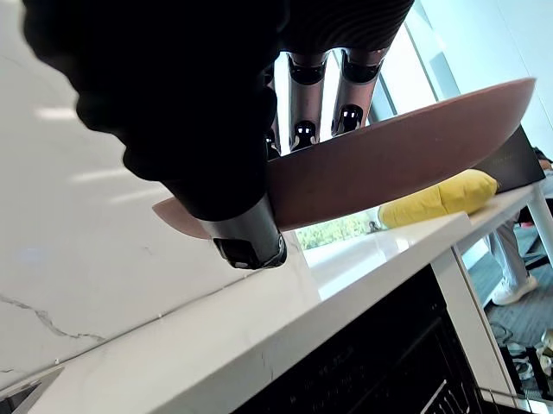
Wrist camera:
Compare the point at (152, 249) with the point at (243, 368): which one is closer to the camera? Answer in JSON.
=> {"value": "point at (243, 368)"}
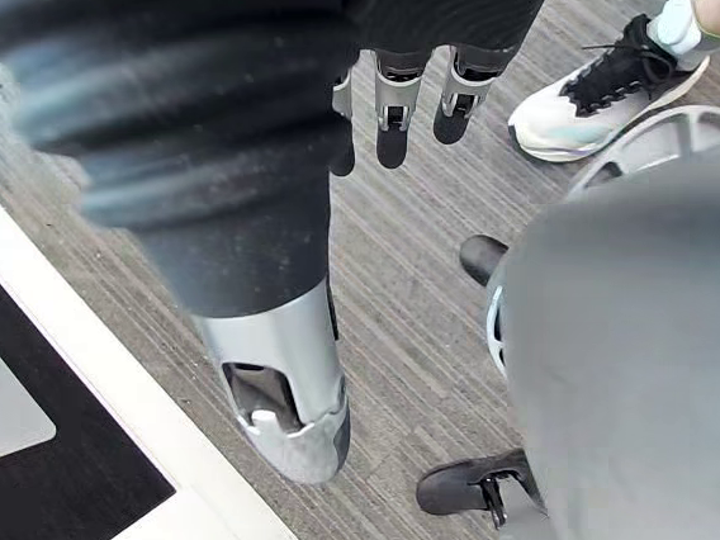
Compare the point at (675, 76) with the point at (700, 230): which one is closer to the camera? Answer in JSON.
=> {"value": "point at (700, 230)"}
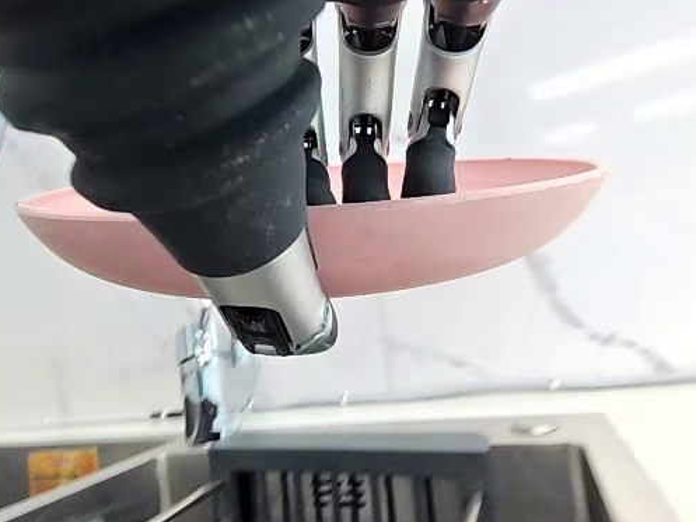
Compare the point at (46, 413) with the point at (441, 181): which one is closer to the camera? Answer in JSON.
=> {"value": "point at (441, 181)"}
